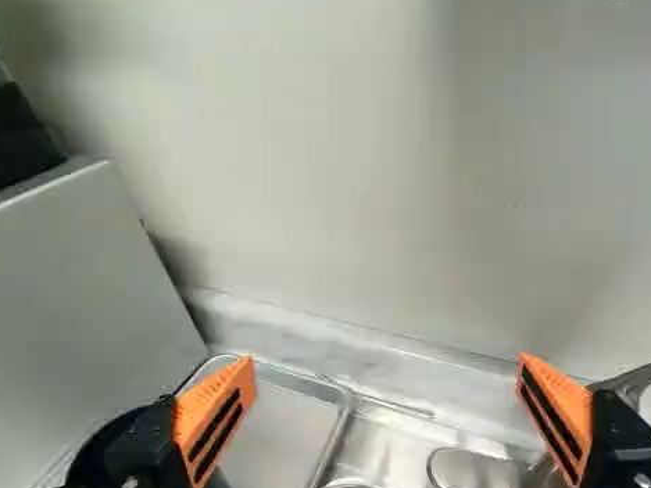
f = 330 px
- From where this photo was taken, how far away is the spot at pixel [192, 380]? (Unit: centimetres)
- 48.9 cm
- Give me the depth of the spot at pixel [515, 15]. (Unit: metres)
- 0.219 m
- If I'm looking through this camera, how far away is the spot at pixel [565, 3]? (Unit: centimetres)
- 20.3 cm
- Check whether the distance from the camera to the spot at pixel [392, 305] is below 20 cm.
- no
